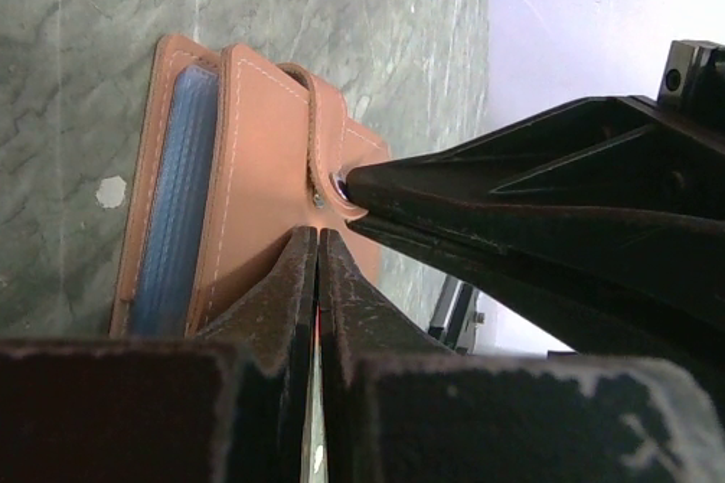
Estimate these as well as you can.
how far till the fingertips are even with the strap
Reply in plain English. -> That'd be 3.3 centimetres.
